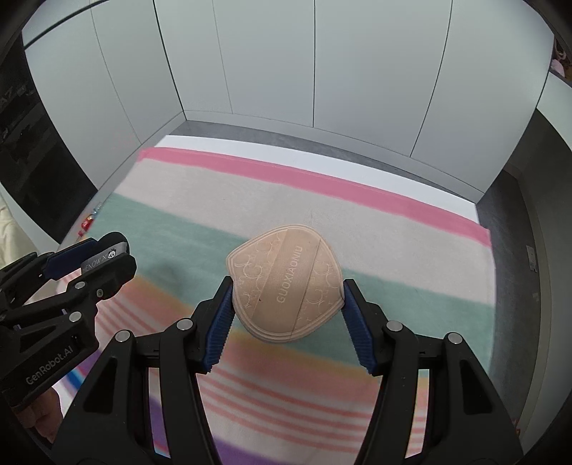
Input: Please report the distance between the lens and the spot at pixel (118,226).
A: 344 millimetres B: 502 millimetres C: 236 millimetres
Output: C
Input: The tan puff near (286,282) vs the spot at pixel (327,343), which is nearer the lens?
A: the tan puff near (286,282) B: the spot at pixel (327,343)
Output: A
Input: in the picture how much farther away the spot at pixel (375,230) is than the spot at pixel (338,395)
A: 82 millimetres B: 47 millimetres C: 27 millimetres
Output: A
Input: Has the spot at pixel (405,132) got more than 2000 millimetres of space between it and the camera?
A: Yes B: No
Output: B
Input: Which of the spot at pixel (425,94) and the spot at pixel (384,308) is at the front, depth-wise?
A: the spot at pixel (425,94) B: the spot at pixel (384,308)
Output: B
Input: I need the actual distance from the spot at pixel (425,94) to the tan puff near (286,282), not the on-screen one.
A: 1333 millimetres B: 863 millimetres
Output: B
